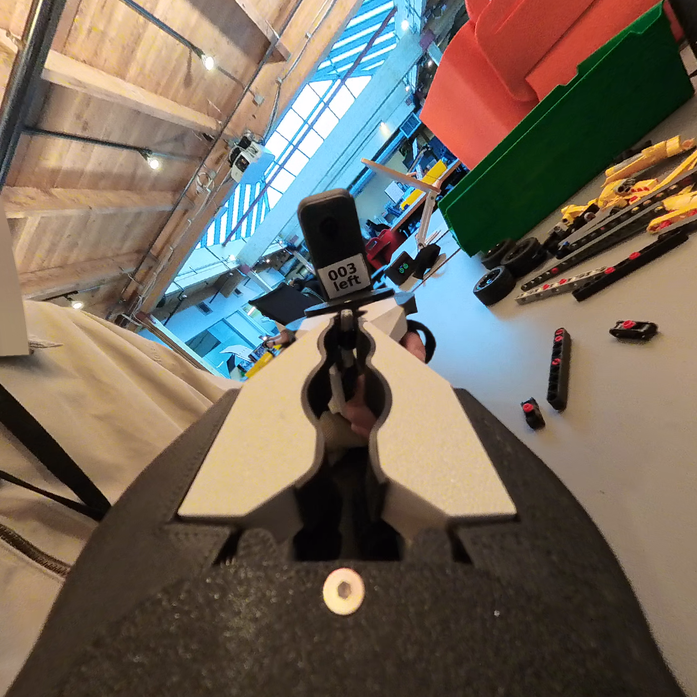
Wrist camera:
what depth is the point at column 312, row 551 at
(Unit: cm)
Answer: 24.1 cm
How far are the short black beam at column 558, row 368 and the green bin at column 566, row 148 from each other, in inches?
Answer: 14.0 in
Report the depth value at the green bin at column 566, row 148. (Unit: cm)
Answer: 42.2 cm
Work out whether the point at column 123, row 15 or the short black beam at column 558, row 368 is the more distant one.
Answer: the point at column 123, row 15
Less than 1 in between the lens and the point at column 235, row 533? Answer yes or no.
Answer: no
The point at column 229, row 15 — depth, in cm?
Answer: 362.1 cm
